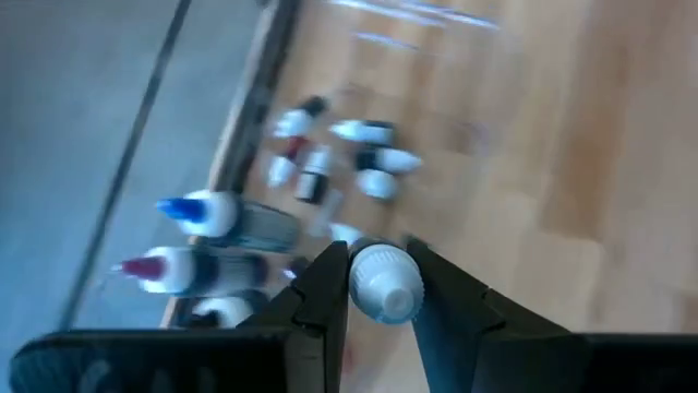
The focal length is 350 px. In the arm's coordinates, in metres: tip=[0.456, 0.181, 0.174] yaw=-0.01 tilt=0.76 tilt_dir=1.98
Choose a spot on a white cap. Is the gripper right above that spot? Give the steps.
White cap: at (386, 287)
Where the gripper would land: (384, 261)
Offset right in the image ≈ 0.009 m
Offset up in the image ≈ -0.011 m
Image right, in the arm's axes = (cos(yaw), sin(yaw)) = (cos(-0.01), sin(-0.01)) = (1.000, -0.010)
Image up, in the arm's axes = (-sin(yaw), cos(yaw)) = (0.010, 1.000)
Move = offset right × image right + offset up × image up = 0.009 × (1.000, -0.010) + (-0.011) × (0.010, 1.000) = (0.009, -0.011) m
Goal = tip + move = (0.456, 0.181) + (0.009, -0.011) = (0.465, 0.170) m
Length of the move = √(0.009² + (-0.011)²) = 0.014 m
Lined up (within 0.02 m)? 0.014 < 0.02, so yes
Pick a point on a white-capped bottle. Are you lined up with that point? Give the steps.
White-capped bottle: at (238, 223)
Where the gripper would land: (384, 261)
Offset right in the image ≈ -0.109 m
Offset up in the image ≈ 0.039 m
Image right, in the arm's axes = (cos(yaw), sin(yaw)) = (cos(-0.01), sin(-0.01)) = (1.000, -0.010)
Image up, in the arm's axes = (-sin(yaw), cos(yaw)) = (0.010, 1.000)
Move = offset right × image right + offset up × image up = -0.109 × (1.000, -0.010) + 0.039 × (0.010, 1.000) = (-0.109, 0.040) m
Goal = tip + move = (0.456, 0.181) + (-0.109, 0.040) = (0.347, 0.221) m
Length of the move = √((-0.109)² + 0.040²) = 0.116 m
Lined up (within 0.02 m)? 0.116 ≥ 0.02, so no
